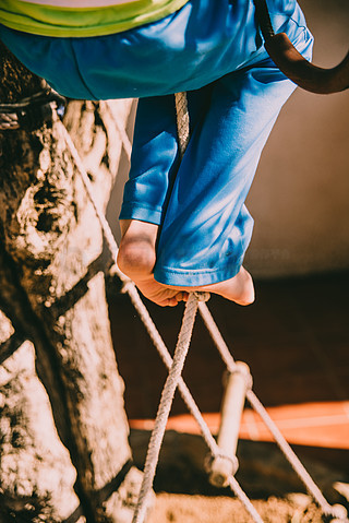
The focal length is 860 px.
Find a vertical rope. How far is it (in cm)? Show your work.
Location: (182, 121)
Edges: (180, 93), (182, 156)
Span in pixels = √((182 − 180)² + (156 − 93)²) = 63 px
True span ≈ 11.0 cm
Distance = focal length × true span / span in pixels = 860 × 11.0 / 63 = 150.2 cm
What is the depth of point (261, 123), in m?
1.495
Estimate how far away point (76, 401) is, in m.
1.938
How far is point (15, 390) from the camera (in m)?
1.792
